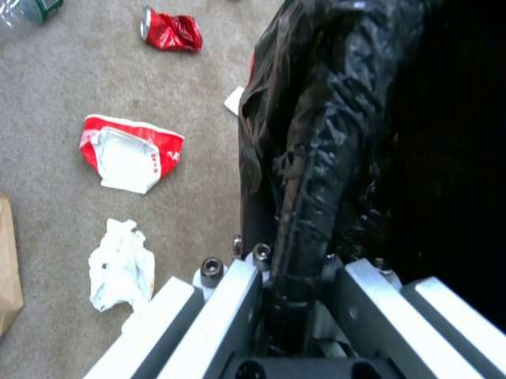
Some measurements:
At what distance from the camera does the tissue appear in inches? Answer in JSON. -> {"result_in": 14.6}
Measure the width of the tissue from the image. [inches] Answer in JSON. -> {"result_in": 3.6}
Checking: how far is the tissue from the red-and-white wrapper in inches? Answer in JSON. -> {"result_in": 5.2}
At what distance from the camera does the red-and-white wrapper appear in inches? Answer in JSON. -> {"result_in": 16.3}
